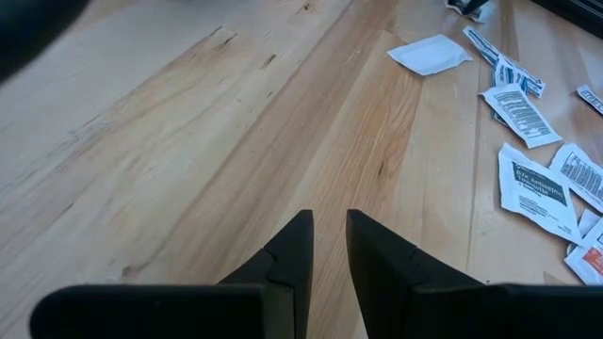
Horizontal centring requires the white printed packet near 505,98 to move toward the left.
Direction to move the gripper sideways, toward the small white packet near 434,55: right.
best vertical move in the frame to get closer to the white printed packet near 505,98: up
